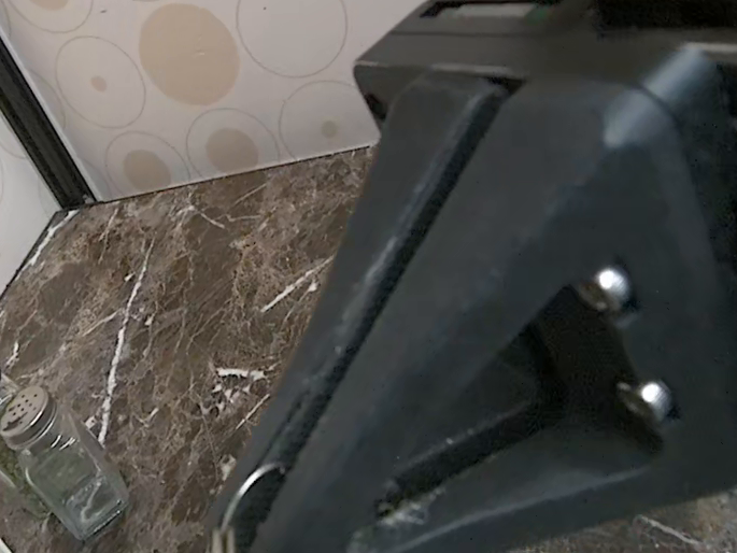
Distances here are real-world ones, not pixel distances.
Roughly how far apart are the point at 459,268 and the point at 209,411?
0.40m

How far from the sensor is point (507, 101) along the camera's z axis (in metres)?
0.11

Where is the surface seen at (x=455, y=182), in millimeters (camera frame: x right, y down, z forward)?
(12, -14, 113)

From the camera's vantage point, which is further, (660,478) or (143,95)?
(143,95)

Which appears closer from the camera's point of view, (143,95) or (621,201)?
(621,201)

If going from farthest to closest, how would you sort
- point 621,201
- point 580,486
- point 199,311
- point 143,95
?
1. point 143,95
2. point 199,311
3. point 580,486
4. point 621,201

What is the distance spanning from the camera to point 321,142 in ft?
2.40

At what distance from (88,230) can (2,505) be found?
0.30m

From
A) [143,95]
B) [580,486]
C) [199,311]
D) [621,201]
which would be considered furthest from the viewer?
[143,95]

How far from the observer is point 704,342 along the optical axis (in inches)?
4.42

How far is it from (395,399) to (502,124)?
39 millimetres

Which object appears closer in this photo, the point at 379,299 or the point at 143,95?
the point at 379,299

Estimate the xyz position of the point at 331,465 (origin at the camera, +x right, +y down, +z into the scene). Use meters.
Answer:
(-0.006, 0.024, 0.103)

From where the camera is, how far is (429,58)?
12.9cm

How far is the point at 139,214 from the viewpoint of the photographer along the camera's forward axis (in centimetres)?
68.2

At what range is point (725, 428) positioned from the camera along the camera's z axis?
0.12 metres

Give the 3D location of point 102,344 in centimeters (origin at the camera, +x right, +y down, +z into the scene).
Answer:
(-21.6, 5.2, 55.6)

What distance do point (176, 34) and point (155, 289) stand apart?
246 millimetres

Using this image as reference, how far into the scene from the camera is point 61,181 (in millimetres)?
778

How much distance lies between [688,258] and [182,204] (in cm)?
60.9

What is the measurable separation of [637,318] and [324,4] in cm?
58.2

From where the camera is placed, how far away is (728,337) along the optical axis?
0.379ft

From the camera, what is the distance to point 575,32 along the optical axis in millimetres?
114
